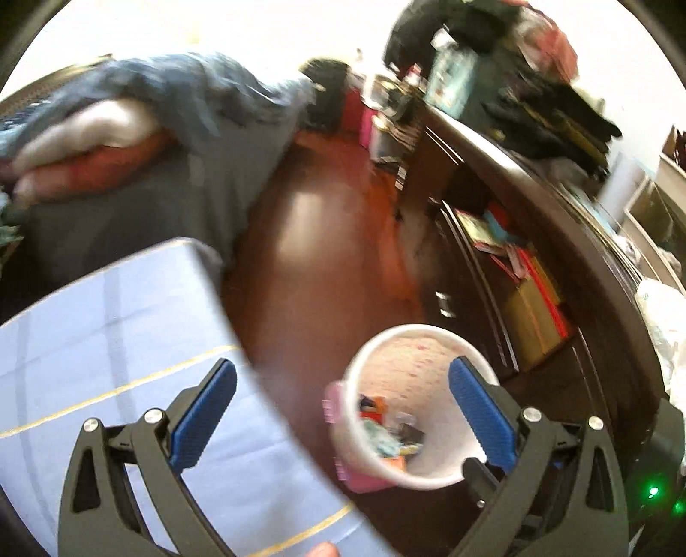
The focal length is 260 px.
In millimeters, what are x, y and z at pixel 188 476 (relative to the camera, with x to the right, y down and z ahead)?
(-108, 133, 121)

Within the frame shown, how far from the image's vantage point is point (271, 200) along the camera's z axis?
1.257 metres

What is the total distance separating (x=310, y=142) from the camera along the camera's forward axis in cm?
196.8

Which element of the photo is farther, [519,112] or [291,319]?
[291,319]

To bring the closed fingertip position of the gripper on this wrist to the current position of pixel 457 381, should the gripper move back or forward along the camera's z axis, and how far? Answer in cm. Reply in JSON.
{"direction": "back", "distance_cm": 3.0}

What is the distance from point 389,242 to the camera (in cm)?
121.9

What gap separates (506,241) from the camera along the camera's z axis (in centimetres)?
68.4

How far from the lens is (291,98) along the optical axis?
1.040 meters

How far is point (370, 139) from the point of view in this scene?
199.0 centimetres

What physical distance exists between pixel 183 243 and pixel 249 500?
0.275 m

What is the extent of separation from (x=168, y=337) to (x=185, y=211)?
1.141 ft

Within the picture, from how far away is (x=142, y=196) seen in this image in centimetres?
33.1

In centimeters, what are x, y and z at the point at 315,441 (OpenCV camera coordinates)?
(-7.5, 40.4, 58.9)

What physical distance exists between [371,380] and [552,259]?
0.396 metres

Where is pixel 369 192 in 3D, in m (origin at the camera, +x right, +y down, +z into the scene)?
(0.150, -0.556, 1.525)

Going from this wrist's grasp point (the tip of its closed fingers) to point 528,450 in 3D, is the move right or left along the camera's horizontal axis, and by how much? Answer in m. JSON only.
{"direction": "right", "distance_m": 0.049}

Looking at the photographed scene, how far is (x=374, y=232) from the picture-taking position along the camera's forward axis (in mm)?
1253

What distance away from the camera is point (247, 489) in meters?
0.128

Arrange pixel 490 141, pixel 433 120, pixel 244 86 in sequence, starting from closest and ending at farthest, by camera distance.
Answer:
pixel 244 86, pixel 490 141, pixel 433 120

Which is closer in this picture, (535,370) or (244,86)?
(535,370)

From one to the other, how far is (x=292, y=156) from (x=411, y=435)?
5.937ft

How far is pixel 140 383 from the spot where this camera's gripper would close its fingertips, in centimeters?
17.4

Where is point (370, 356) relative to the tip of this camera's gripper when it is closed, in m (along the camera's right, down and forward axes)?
(0.032, 0.056, 0.190)

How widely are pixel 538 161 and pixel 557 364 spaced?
17.10 inches

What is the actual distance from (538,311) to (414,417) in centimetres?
38.7

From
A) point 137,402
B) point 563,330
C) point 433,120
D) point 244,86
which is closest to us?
point 137,402
